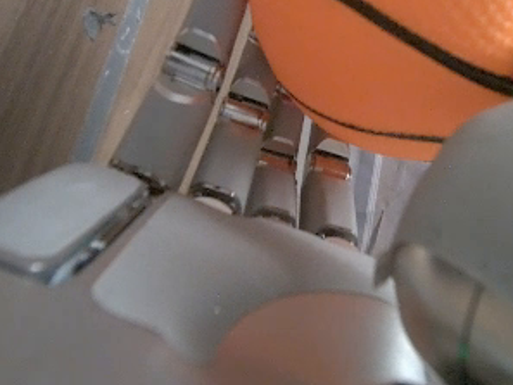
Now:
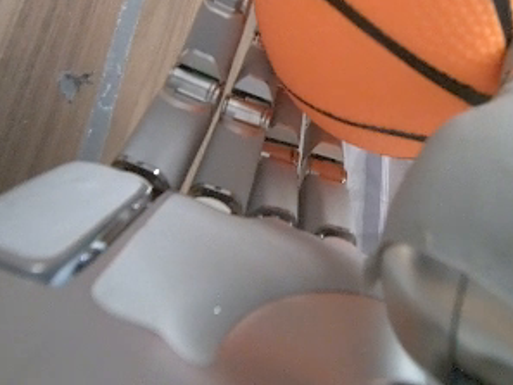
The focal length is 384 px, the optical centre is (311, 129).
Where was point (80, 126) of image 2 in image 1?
[98, 66]
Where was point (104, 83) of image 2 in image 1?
[124, 26]
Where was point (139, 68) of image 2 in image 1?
[157, 16]
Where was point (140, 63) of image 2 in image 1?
[159, 11]
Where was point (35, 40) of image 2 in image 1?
out of view
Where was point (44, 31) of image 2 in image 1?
out of view
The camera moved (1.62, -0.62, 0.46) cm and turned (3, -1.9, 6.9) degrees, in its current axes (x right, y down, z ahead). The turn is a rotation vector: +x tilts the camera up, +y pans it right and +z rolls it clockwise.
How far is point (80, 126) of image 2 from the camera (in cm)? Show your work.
Match in image 1: (98, 66)
Lens distortion: small
Corrected for the turn = (98, 66) rotated by (-3, 1.9, -6.9) degrees = (111, 112)
Parallax in x = 111 − 80 = 31 px
Pixels from centre = 111 − 311 = -200 px
Depth = (focal length × move right − pixels from centre × move ahead) ÷ parallax = (384 × 1.62 − (-200) × 0.46) ÷ 31 = (622.08 − (-92)) ÷ 31 = 714.08 ÷ 31 = 23.0 cm
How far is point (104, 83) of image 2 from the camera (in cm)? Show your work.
Match in image 1: (124, 26)
Lens distortion: small, but non-square pixels can throw off triangulation
Estimated depth ≈ 24.3 cm
